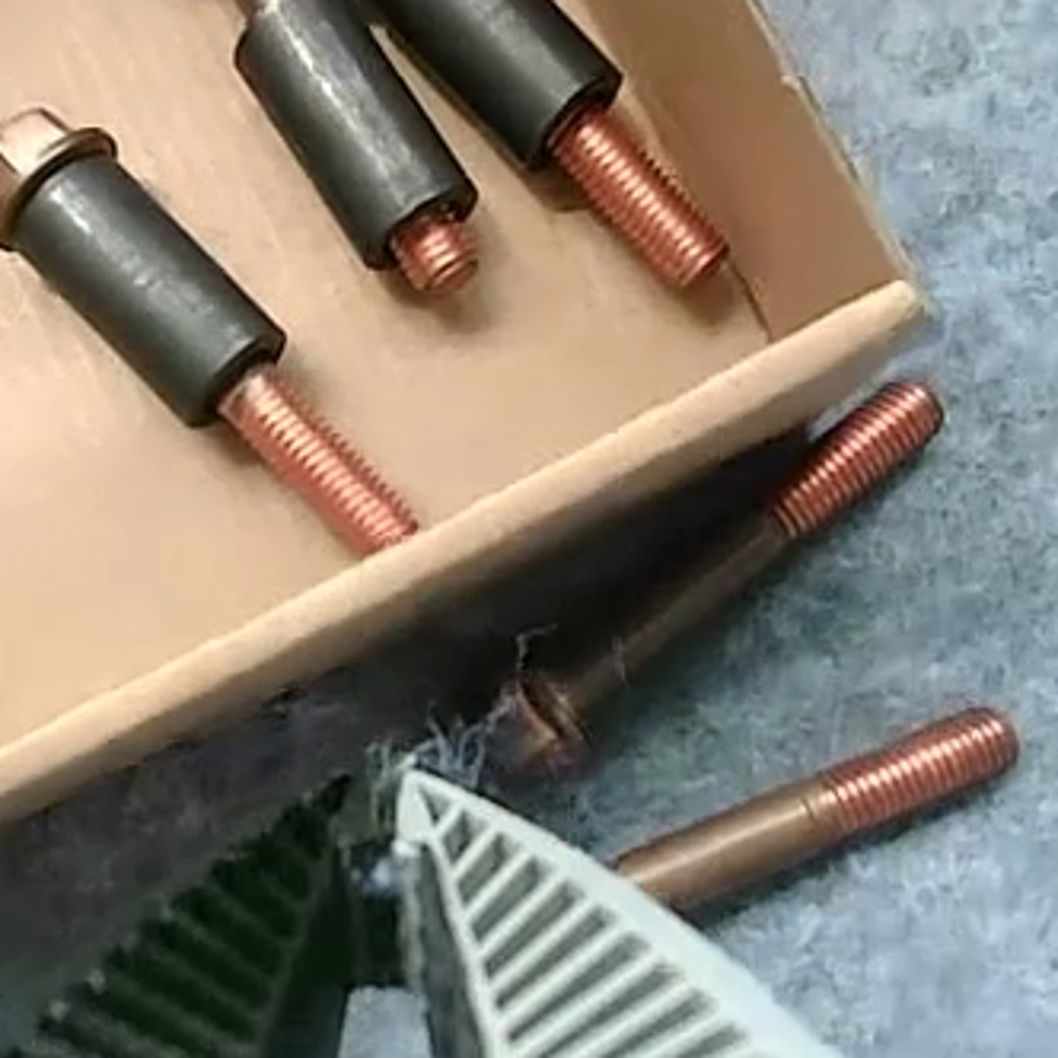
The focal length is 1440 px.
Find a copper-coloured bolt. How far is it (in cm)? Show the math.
Position in the image: (546, 705)
Endpoints: (494, 761), (941, 408)
Apparent span = sqrt((941 - 494)^2 + (761 - 408)^2) = 570 px
Physical span: about 7.6 cm
Distance = focal length * physical span / apparent span = 1440 * 7.6 / 570 = 19.2 cm
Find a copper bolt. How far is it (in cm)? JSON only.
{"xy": [788, 826], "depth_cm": 18.4}
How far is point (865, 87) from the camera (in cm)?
20.3
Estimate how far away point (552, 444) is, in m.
0.196
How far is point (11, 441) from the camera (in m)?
0.198
